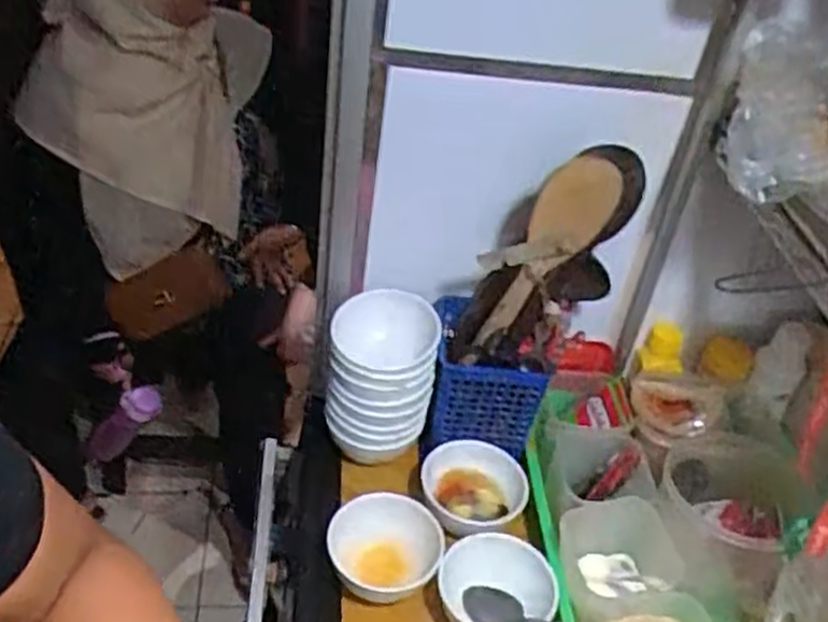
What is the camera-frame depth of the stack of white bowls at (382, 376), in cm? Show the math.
Opposite edges: (388, 288), (377, 464)
Actual size across the view ≈ 15.9 cm
Apparent size = √((388 - 377)² + (464 - 288)²) = 176 px
Focal length ≈ 830 px
Distance from the camera = focal length · actual size / apparent size = 830 · 15.9 / 176 = 75.0 cm
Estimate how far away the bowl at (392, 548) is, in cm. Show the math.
Opposite edges: (326, 546), (445, 546)
Actual size across the view ≈ 9.9 cm
Apparent size = 445 - 326 = 119 px
Distance from the camera = focal length · actual size / apparent size = 830 · 9.9 / 119 = 69.1 cm
